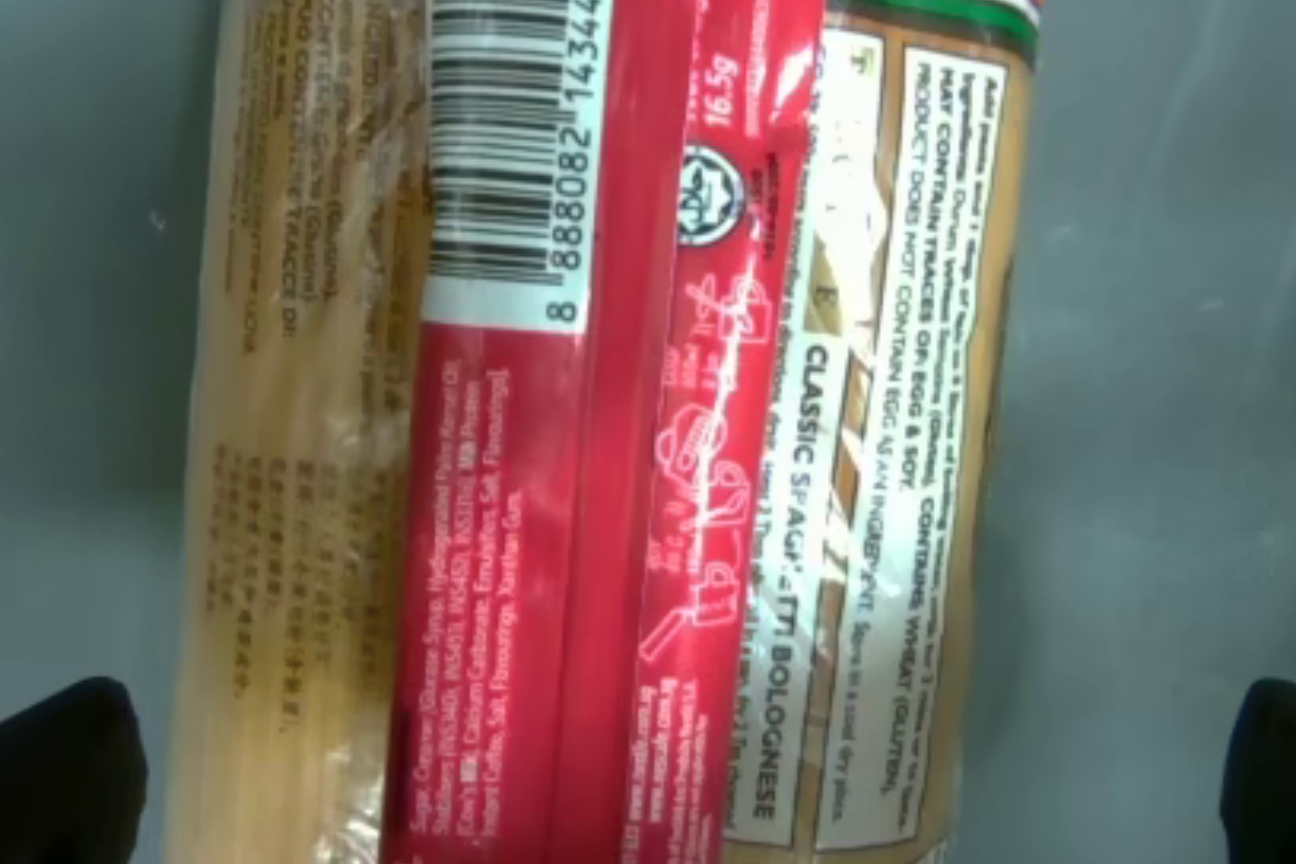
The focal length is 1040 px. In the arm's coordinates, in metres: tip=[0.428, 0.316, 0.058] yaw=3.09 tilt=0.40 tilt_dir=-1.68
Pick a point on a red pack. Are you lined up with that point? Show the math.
Red pack: pixel (624, 68)
Going straight down, the gripper lands at: (654, 627)
Offset right in the image ≈ -0.004 m
Offset up in the image ≈ 0.057 m
Image right, in the arm's axes = (cos(yaw), sin(yaw)) = (cos(3.09), sin(3.09)) = (-0.999, 0.052)
Image up, in the arm's axes = (-sin(yaw), cos(yaw)) = (-0.052, -0.999)
Move = offset right · image right + offset up · image up = -0.004 · (-0.999, 0.052) + 0.057 · (-0.052, -0.999) = (0.001, -0.057) m
Goal = tip + move = (0.428, 0.316) + (0.001, -0.057) = (0.429, 0.259) m
Distance to move = √(0.001² + (-0.057)²) = 0.057 m
Lined up (within 0.02 m)? 0.057 ≥ 0.02, so no
